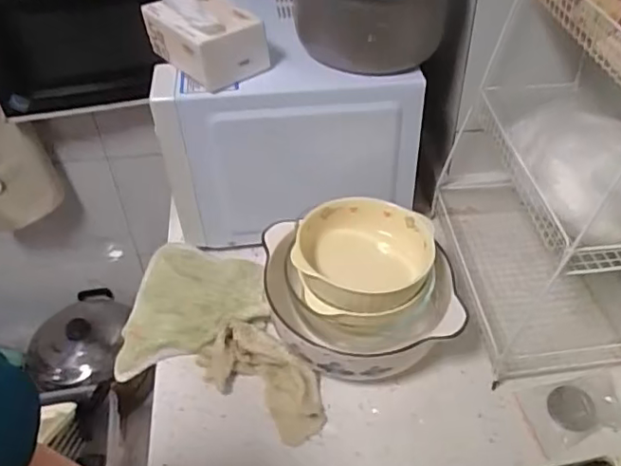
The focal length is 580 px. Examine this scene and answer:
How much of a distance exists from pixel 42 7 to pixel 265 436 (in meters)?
0.81

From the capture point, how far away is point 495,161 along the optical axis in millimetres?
850

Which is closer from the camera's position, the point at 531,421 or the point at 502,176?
the point at 531,421

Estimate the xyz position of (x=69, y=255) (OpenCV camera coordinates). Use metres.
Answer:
(-0.579, 0.052, 1.476)

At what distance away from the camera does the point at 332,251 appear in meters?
0.76

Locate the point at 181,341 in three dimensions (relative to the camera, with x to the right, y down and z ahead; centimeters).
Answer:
(-15.3, 13.0, 72.5)

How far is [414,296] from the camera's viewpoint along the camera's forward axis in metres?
0.66

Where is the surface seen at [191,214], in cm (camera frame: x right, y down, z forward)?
(-16.1, -2.7, 81.5)

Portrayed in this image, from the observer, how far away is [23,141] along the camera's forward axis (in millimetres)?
1128

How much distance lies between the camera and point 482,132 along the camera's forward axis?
809mm

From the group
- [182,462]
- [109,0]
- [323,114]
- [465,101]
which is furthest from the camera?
[109,0]

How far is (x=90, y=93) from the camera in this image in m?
1.07

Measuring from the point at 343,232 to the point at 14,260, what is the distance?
1038 mm

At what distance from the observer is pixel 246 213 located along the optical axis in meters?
0.81

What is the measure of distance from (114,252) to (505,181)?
1000mm

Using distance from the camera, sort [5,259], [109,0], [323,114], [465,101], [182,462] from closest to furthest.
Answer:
[182,462] < [323,114] < [465,101] < [109,0] < [5,259]

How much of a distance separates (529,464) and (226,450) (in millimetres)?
324

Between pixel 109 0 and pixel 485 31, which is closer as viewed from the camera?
pixel 485 31

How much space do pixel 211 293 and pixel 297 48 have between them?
34.1cm

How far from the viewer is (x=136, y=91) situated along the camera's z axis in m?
1.06

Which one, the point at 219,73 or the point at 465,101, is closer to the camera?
the point at 219,73

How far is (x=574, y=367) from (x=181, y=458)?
46.0 centimetres

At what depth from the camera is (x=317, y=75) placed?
0.70m
